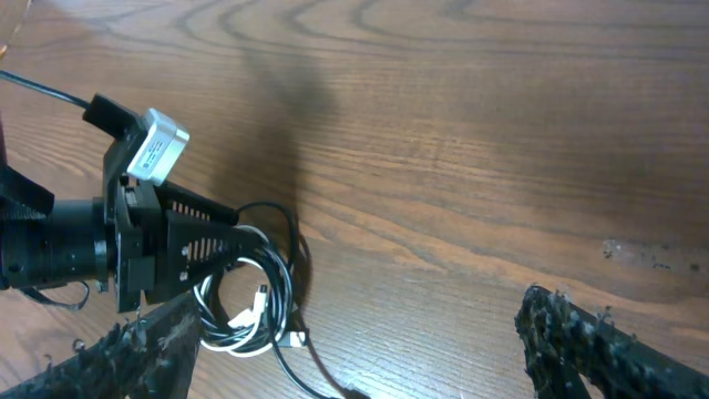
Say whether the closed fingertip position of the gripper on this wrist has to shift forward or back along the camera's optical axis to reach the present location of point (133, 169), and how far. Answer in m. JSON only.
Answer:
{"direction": "forward", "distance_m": 0.129}

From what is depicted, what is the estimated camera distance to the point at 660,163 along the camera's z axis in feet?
0.792

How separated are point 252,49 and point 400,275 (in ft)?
1.068

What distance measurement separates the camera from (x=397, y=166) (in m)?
0.317

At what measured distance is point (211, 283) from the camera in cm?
34.6

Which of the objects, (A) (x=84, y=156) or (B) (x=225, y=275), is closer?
(B) (x=225, y=275)

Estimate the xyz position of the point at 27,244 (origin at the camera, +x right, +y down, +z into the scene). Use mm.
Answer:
(-197, 28, 216)

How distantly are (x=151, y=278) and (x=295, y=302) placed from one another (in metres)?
0.122

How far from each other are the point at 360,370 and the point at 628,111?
10.93 inches

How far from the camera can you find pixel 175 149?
0.236m

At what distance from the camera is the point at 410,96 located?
33.2cm

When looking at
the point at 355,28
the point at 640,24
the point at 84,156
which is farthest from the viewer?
the point at 84,156

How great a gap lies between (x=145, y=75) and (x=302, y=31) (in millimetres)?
257

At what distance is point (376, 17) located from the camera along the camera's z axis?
37.4 centimetres

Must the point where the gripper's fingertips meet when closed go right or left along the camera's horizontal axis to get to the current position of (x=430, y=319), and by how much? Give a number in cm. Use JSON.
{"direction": "right", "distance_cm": 6.0}

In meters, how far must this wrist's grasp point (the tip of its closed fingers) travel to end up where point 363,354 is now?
0.207

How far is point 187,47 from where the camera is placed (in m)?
0.488

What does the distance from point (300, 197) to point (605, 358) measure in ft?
0.975

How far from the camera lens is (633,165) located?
24.8 centimetres

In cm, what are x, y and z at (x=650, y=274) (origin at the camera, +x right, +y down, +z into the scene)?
(19.1, 4.9, 22.7)

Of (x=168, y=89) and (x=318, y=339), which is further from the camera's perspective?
(x=168, y=89)

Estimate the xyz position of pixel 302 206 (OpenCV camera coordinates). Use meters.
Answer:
(-0.046, 0.009, 0.343)

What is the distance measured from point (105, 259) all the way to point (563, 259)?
30.9 centimetres

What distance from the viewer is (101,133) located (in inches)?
20.11

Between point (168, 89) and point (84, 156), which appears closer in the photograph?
point (168, 89)

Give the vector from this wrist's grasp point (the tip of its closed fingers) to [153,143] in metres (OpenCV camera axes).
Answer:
(-0.124, -0.069, 0.129)

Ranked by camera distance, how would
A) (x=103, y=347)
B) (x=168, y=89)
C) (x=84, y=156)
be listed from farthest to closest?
(x=84, y=156)
(x=168, y=89)
(x=103, y=347)
